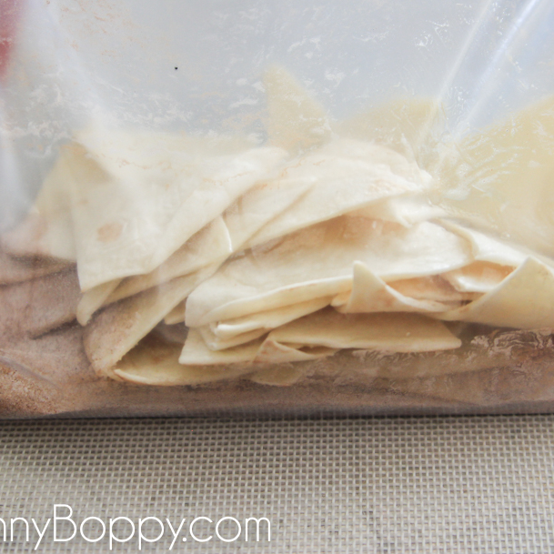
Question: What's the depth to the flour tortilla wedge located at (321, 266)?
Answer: 24.8 cm

